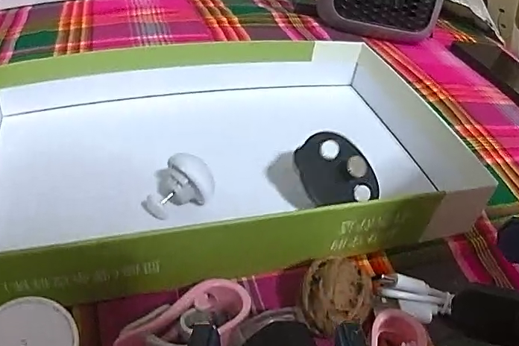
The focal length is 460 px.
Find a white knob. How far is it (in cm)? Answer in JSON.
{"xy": [183, 182], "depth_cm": 19.5}
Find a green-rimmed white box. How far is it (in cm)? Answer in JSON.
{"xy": [96, 270], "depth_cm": 15.3}
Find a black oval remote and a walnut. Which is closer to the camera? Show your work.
Black oval remote: pixel (335, 176), depth ≈ 21.0 cm
Walnut: pixel (337, 294), depth ≈ 16.2 cm
Compare the depths: 16.2 < 21.0
Closer to the camera: walnut
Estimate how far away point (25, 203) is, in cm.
19.7
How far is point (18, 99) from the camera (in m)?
0.236
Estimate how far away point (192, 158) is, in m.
0.200
